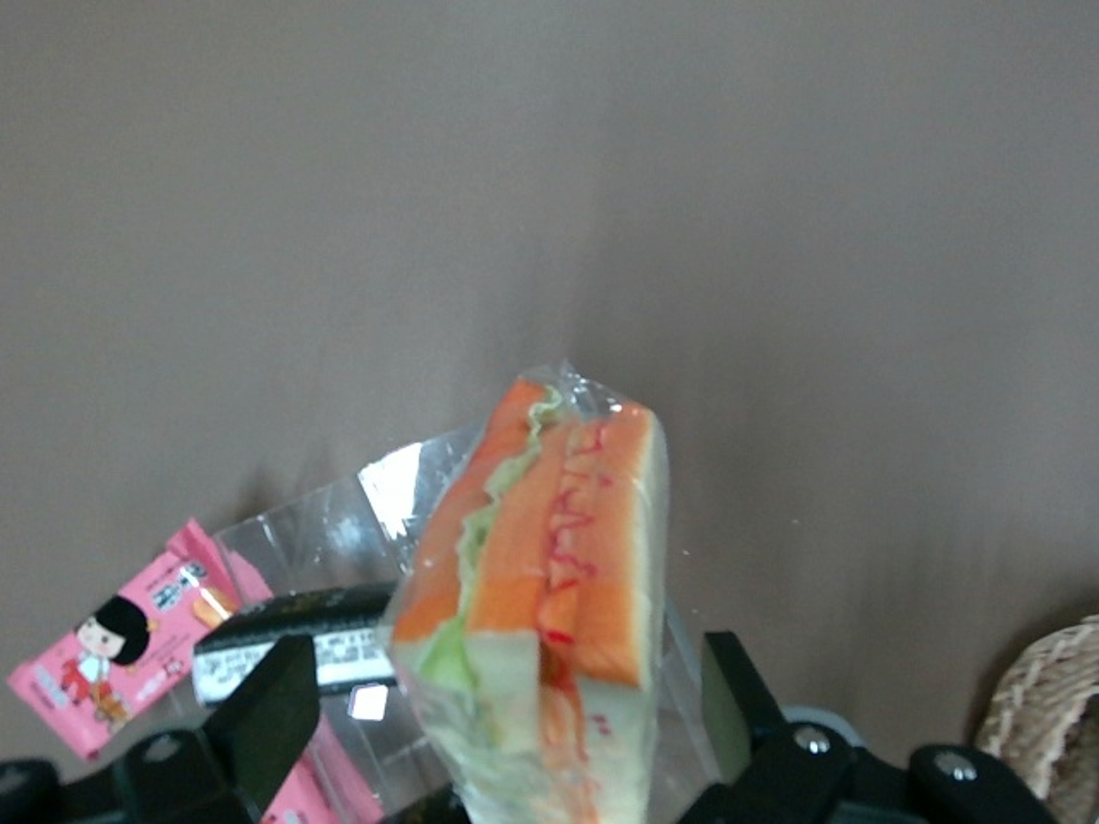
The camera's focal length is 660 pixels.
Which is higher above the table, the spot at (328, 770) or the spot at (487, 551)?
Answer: The spot at (487, 551)
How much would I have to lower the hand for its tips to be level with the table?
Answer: Roughly 21.8 cm
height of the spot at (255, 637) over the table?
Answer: Roughly 14.0 cm
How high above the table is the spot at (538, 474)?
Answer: Roughly 21.9 cm
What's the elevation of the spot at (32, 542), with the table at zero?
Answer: Roughly 0.0 cm
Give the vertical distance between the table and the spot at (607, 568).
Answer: Roughly 24.6 cm
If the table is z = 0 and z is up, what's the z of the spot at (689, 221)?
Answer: Roughly 0.0 cm
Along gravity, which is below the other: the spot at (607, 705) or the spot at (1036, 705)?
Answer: The spot at (1036, 705)
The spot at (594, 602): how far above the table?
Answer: Roughly 25.3 cm
